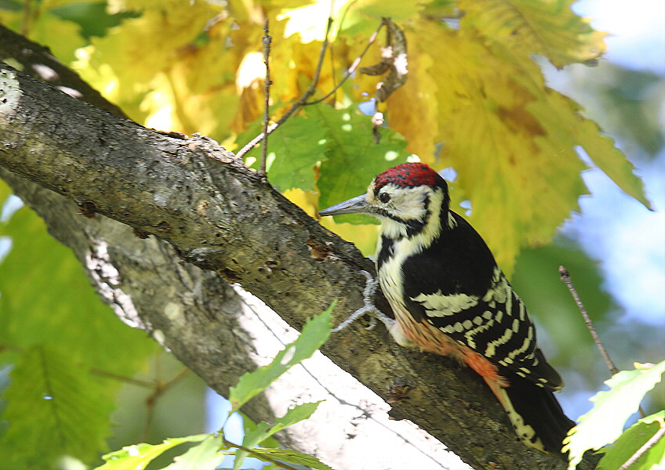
**Ranking the thin twig at pixel (267, 96) and the spot at (544, 153) by distance from the camera, which comes out farther?**
spot at (544, 153)

**I need the actual distance from the thin twig at pixel (267, 96) to the woodpecker at pixel (458, 297), not the on-screen one. I need it in centimeters. No need to be exact.**
19

**Which is nearest the camera out of the spot at (420, 33) and the spot at (208, 241)?**
spot at (208, 241)

**What's the depth of the woodpecker in this frame? I need it in centimeters. No need to be exact.**
62

